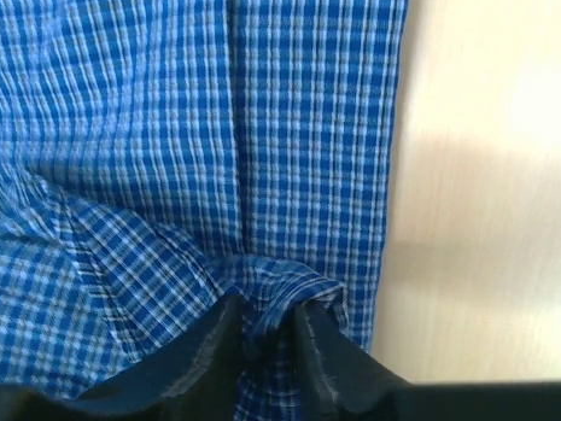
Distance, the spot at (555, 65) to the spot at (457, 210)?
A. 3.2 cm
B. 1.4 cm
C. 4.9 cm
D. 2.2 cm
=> C
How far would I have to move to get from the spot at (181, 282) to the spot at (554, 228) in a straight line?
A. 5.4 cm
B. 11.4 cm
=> B
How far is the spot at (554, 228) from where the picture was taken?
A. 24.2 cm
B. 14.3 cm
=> B
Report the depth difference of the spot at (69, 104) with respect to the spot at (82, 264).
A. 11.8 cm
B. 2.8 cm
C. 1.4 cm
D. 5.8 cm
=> B
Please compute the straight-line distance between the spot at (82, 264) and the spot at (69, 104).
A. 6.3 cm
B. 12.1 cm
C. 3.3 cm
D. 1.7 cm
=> A
